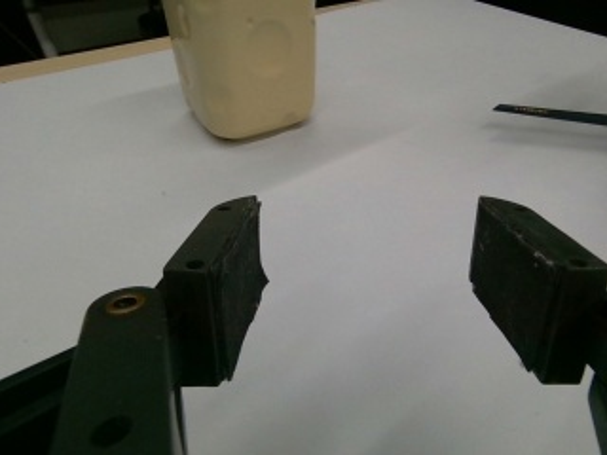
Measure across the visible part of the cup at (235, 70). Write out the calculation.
Real size: about 9.5 cm
Edges: (177, 70), (315, 70)
Apparent size = 315 - 177 = 138 px
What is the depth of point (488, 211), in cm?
9.9
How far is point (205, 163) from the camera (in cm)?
27.0
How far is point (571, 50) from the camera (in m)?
0.466
